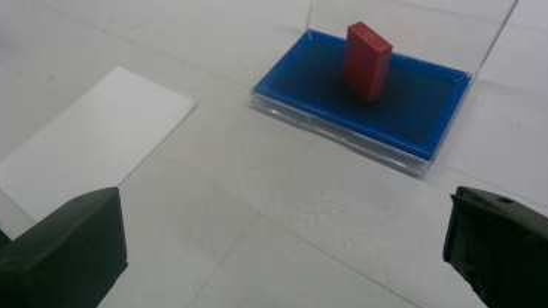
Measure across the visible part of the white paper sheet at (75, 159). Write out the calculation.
Real size ≈ 14.4 cm
Endpoints: (20, 205), (163, 88)
Apparent size = √((163 - 20)² + (205 - 88)²) = 185 px
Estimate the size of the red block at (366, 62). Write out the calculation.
Real size ≈ 4.4 cm
Endpoints: (362, 98), (370, 30)
Apparent size = √((370 - 362)² + (98 - 30)²) = 68 px
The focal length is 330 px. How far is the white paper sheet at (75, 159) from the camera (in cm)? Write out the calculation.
Distance = focal length × real size / apparent size = 330 × 14.4 / 185 = 25.7 cm
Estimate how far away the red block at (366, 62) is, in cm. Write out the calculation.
Distance = focal length × real size / apparent size = 330 × 4.4 / 68 = 21.4 cm
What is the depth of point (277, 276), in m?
0.185
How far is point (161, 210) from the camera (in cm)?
21.9
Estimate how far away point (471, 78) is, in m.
0.224
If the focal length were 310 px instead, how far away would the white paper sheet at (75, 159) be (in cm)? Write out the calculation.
Distance = focal length × real size / apparent size = 310 × 14.4 / 185 = 24.1 cm
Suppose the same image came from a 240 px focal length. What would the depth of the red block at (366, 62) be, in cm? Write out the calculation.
Distance = focal length × real size / apparent size = 240 × 4.4 / 68 = 15.5 cm
